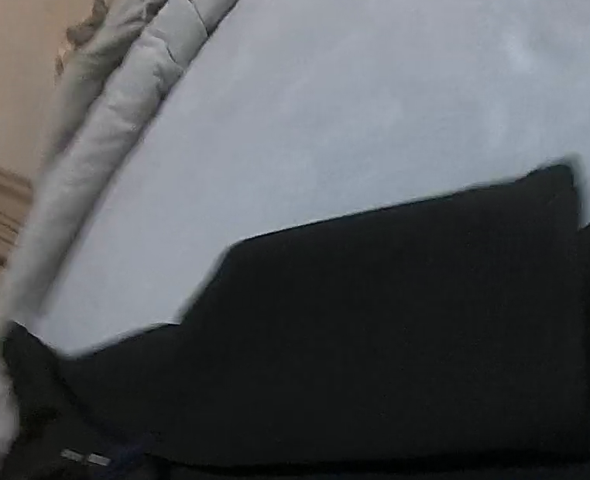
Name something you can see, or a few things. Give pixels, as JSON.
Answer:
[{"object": "pants", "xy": [416, 344]}]

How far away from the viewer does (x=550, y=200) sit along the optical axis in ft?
0.532

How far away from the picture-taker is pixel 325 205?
298 millimetres

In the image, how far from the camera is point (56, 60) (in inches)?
77.05

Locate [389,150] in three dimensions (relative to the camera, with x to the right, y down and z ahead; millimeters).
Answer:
(53, -54, 277)

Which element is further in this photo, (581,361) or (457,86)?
(457,86)

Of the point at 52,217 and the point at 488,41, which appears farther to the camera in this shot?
the point at 52,217

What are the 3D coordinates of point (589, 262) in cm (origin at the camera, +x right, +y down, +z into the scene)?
(9.7, 0.3, 13.9)

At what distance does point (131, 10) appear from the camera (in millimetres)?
1029

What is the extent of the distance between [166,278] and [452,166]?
1.015 feet

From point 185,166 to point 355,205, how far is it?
374 millimetres

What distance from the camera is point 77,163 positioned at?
874 millimetres

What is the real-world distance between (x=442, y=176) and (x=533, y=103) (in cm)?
6.0

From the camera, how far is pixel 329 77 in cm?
41.2

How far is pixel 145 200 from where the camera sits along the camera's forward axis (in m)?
0.661

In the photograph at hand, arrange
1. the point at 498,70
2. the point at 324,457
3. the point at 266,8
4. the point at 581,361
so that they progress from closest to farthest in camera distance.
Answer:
the point at 581,361 → the point at 324,457 → the point at 498,70 → the point at 266,8

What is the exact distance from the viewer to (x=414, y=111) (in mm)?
281

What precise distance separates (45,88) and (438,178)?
2.190 metres
